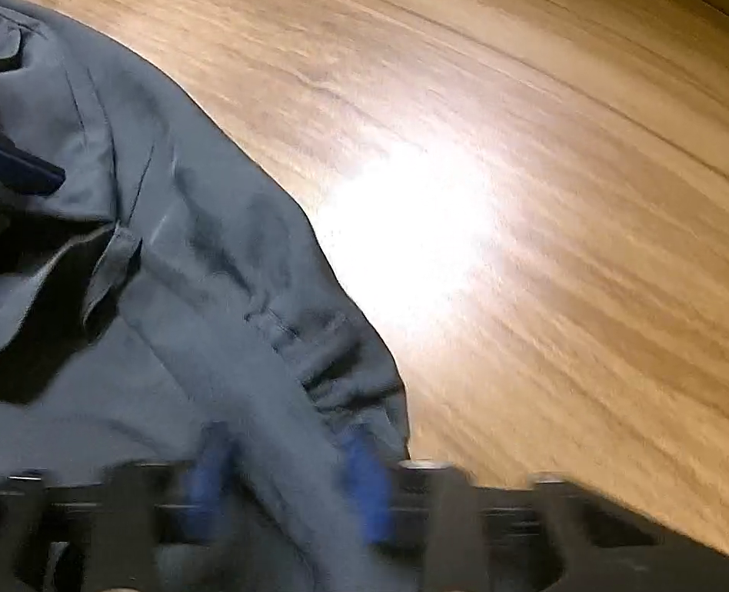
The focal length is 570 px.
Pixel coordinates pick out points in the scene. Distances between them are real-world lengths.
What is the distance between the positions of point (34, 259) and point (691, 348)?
236 mm

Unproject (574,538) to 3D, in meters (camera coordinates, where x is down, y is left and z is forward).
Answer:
(0.033, -0.030, 0.071)

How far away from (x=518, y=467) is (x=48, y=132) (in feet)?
0.750

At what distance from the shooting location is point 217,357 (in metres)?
0.165

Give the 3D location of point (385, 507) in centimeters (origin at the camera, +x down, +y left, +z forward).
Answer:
(3.6, -0.4, 9.2)

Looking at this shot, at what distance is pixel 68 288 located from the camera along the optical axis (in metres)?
0.181

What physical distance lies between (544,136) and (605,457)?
0.368ft

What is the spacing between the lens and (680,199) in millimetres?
182

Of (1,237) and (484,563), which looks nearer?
(484,563)

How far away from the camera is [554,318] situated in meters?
0.176

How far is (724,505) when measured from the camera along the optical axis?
5.95 inches

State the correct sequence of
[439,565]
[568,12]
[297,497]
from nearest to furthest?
1. [439,565]
2. [297,497]
3. [568,12]

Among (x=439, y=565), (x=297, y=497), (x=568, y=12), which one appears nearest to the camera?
(x=439, y=565)

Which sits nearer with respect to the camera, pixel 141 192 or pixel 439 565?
pixel 439 565

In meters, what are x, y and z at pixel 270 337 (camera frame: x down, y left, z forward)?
(0.012, 0.028, 0.166)

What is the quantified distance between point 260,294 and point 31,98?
0.519 ft

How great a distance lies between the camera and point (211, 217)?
6.96 inches

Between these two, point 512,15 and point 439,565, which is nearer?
point 439,565

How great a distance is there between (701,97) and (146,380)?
0.232 m

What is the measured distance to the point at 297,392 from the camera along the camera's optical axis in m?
0.159

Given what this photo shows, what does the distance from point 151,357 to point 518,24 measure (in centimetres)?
18.8

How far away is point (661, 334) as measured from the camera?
0.561ft

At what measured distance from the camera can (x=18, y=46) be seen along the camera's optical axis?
0.232 metres
